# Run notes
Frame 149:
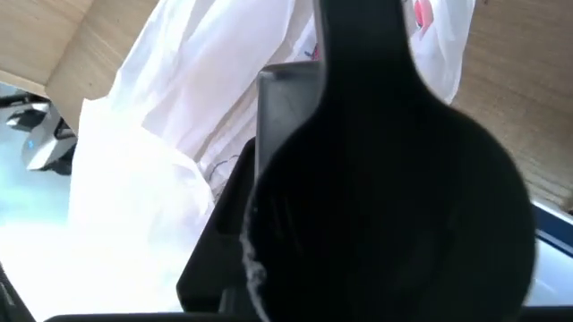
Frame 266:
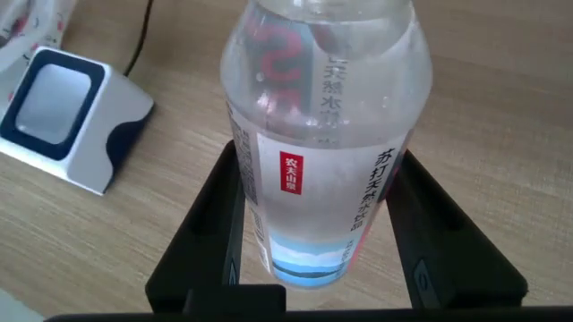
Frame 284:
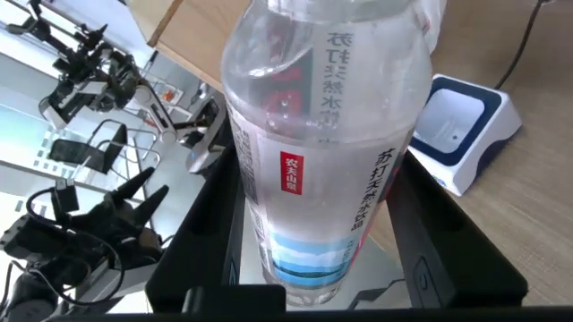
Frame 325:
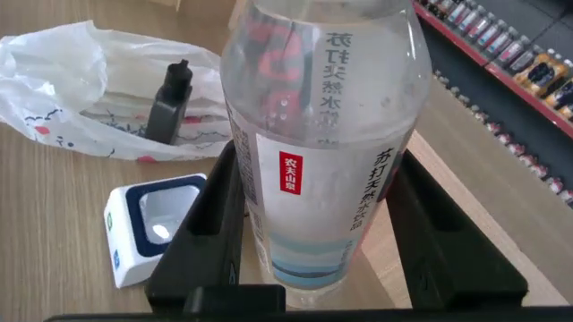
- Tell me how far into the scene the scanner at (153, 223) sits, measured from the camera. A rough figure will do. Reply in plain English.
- Somewhere near 321 mm.
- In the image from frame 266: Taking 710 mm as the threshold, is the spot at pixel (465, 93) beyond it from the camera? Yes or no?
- No.
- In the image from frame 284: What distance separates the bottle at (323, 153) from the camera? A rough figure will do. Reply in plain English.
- The depth is 71 mm.
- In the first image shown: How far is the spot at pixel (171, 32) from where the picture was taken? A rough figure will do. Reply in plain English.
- Maybe 238 mm.
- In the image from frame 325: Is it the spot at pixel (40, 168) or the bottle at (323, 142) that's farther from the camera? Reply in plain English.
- The spot at pixel (40, 168) is the more distant one.
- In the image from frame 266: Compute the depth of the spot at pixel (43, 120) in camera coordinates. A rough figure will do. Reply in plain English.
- 269 mm from the camera.
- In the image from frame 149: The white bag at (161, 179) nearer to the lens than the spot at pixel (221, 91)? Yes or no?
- Yes.
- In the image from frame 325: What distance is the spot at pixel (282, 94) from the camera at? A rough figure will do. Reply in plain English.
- Looks like 69 mm.
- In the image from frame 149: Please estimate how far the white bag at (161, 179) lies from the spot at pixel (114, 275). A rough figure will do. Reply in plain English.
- That's roughly 68 mm.
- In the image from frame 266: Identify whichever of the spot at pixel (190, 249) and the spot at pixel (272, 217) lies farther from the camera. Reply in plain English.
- Farther: the spot at pixel (272, 217)
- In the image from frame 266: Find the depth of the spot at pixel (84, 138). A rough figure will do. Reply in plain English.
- That's 259 mm.
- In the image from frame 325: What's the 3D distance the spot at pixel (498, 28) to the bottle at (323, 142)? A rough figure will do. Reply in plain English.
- It's about 2226 mm.
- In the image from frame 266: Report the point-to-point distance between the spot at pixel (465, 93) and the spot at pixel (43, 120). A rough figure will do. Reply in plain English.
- Straight line: 415 mm.
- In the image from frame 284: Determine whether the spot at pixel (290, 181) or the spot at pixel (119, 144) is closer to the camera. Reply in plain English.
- The spot at pixel (290, 181), it seems.
